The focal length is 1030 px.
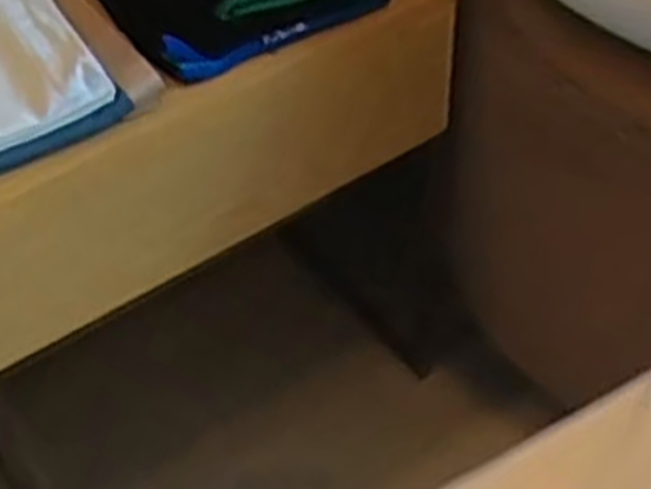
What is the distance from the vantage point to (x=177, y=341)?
47.69 inches

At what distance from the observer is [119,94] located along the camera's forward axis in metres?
0.827

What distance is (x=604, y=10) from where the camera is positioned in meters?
0.900

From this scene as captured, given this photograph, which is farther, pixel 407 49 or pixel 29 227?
pixel 407 49

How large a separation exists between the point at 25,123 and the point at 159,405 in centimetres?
53.9

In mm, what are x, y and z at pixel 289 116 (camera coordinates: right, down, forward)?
(-34, -119, 959)

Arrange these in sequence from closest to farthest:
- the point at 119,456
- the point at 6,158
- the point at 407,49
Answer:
the point at 6,158, the point at 407,49, the point at 119,456

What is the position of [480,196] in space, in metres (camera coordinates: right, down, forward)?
(0.159, -0.049, 1.072)

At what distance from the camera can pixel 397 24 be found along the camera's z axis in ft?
3.215

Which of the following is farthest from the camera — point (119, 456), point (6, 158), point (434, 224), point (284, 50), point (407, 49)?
point (119, 456)

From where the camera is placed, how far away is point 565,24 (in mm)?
925

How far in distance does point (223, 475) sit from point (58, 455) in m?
0.198

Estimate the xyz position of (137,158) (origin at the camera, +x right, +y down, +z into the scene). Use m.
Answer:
(-0.159, -0.073, 0.863)

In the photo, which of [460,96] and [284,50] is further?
[460,96]

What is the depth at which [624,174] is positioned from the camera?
0.950 metres

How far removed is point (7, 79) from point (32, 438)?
57.0 centimetres

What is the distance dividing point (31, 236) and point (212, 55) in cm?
21.3

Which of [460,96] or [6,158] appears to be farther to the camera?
[460,96]

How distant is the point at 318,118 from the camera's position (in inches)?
38.85

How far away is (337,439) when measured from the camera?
124.7cm

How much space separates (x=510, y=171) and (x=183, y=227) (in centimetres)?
32.7

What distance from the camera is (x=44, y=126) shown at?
788 mm

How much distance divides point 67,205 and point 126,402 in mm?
447
